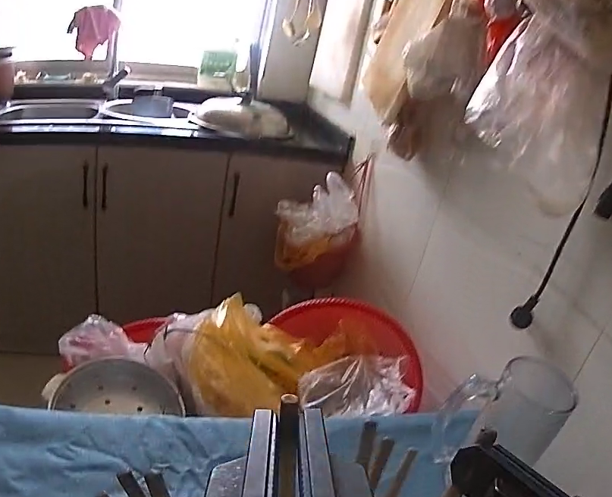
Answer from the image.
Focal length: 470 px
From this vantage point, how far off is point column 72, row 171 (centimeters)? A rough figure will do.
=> The depth is 116 cm.
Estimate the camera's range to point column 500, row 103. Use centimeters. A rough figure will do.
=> About 54 cm.
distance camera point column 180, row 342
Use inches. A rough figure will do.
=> Looks like 30 in.
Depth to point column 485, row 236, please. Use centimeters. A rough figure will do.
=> The camera is 76 cm from point column 485, row 236.
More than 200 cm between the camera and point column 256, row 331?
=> no
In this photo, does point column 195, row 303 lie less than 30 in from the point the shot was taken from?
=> no
